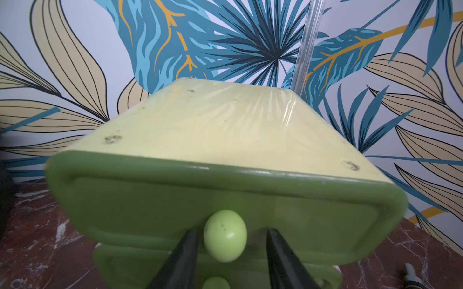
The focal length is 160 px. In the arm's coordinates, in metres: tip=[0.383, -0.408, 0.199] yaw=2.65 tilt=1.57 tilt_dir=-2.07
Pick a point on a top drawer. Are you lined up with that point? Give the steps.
Top drawer: pixel (225, 197)
Going straight down, the gripper lands at: (231, 235)
Offset right in the picture ≈ -0.006 m
Offset up in the picture ≈ 0.003 m
Picture right, in the arm's axes = (cos(yaw), sin(yaw)) = (cos(2.65), sin(2.65)) = (-0.882, 0.472)
Picture up, in the arm's axes = (-sin(yaw), cos(yaw)) = (-0.472, -0.882)
Move = offset right × picture right + offset up × picture up = -0.006 × (-0.882, 0.472) + 0.003 × (-0.472, -0.882) = (0.004, -0.005) m
Goal = tip + move = (0.383, -0.408) + (0.004, -0.005) = (0.387, -0.413) m
Length of the move = √(0.004² + (-0.005)²) = 0.006 m
Lined up (within 0.02 m)? 0.006 < 0.02, so yes
